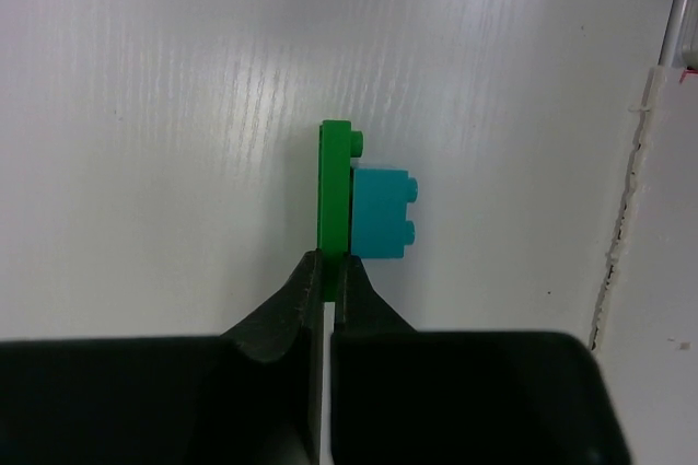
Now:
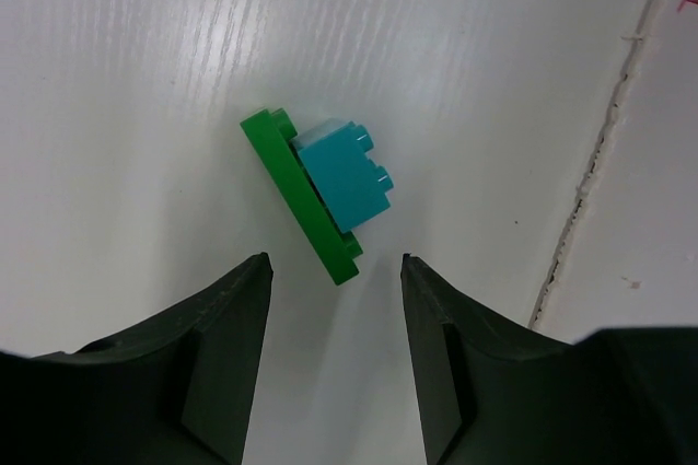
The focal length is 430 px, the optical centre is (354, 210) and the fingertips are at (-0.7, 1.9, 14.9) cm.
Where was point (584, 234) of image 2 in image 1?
[620, 299]
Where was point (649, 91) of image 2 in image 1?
[665, 157]
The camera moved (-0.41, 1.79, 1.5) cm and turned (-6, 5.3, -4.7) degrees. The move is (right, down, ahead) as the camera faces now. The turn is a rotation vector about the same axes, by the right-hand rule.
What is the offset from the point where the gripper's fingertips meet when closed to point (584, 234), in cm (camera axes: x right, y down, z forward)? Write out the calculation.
In image 1: (620, 299)
Lens distortion: small
Without the rotation = (620, 299) rotated by (6, -5.3, 4.7) degrees = (558, 268)
Parallax in y = 268 - 234 = 34 px
Pixels from centre = 268 - 210 = 58 px
Depth = (focal length * move down - pixels from centre * move ahead) / parallax = (430 * 1.79 - 58 * 1.5) / 34 = (769.7 - 87) / 34 = 682.7 / 34 = 20.1 cm
Right of the camera: about 10.9 cm
Down from the camera: about 1.1 cm
From the fingertips = (right, down, depth) - fingertips = (10.9, 1.1, 20.1) - (-0.7, 1.9, 14.9) = (11.6, -0.8, 5.2) cm
Is that point where the fingertips would close? no
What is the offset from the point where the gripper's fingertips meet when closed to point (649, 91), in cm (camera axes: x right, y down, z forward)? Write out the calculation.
In image 1: (665, 157)
Lens distortion: small
Without the rotation = (665, 157) rotated by (6, -5.3, 4.7) degrees = (617, 138)
Parallax in y = 138 - 91 = 47 px
Pixels from centre = 138 - 210 = -72 px
Depth = (focal length * move down - pixels from centre * move ahead) / parallax = (430 * 1.79 - (-72) * 1.5) / 47 = (769.7 - (-108)) / 47 = 877.7 / 47 = 18.7 cm
Right of the camera: about 13.0 cm
Down from the camera: about -5.3 cm
From the fingertips = (right, down, depth) - fingertips = (13.0, -5.3, 18.7) - (-0.7, 1.9, 14.9) = (13.7, -7.2, 3.8) cm
Is that point where the fingertips would close? no
